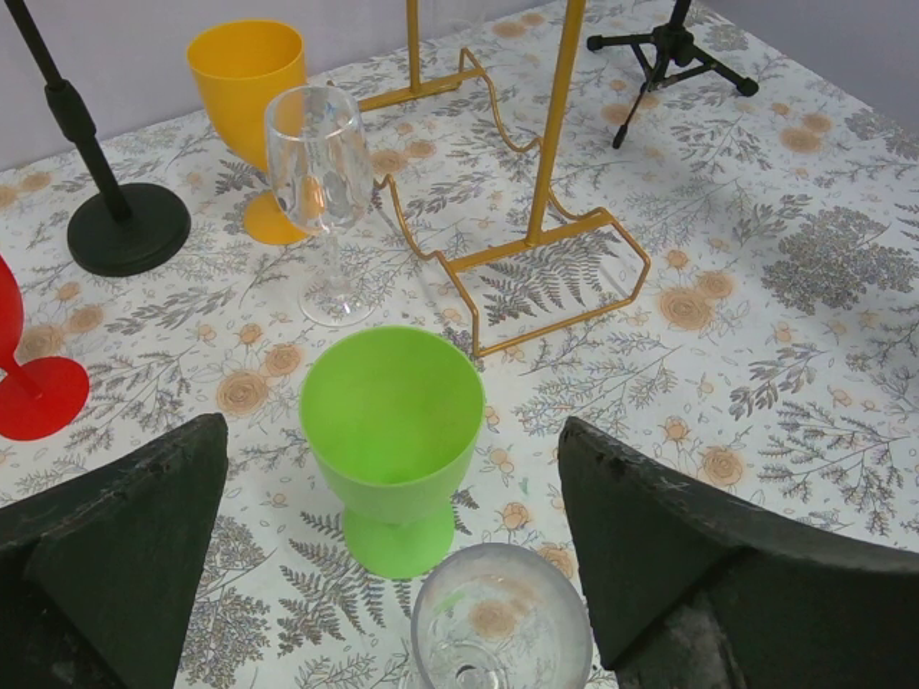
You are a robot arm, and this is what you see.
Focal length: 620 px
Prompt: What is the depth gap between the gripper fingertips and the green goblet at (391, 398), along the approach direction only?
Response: I'd say 11.5cm.

